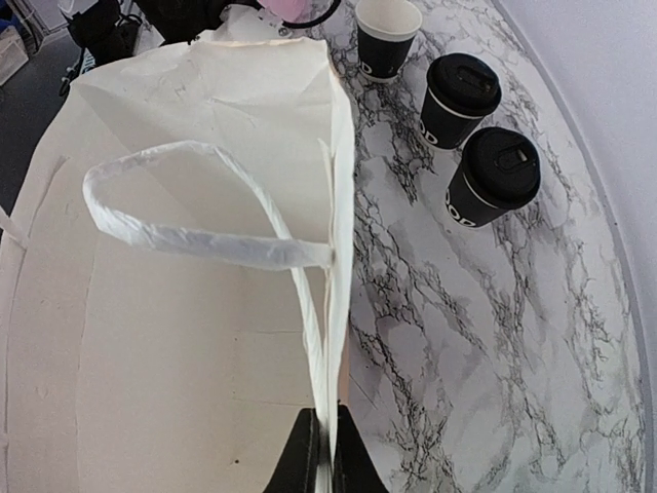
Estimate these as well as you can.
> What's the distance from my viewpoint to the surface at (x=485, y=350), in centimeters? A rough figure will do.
~37 centimeters
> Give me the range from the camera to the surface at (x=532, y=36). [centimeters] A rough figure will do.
~52 centimeters
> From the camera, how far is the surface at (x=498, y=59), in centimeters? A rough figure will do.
~50 centimeters
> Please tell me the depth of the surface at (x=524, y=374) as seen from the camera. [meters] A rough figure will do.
~0.36 meters
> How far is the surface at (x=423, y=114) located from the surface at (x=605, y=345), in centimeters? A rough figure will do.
~40 centimeters
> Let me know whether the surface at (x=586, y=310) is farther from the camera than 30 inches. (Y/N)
N
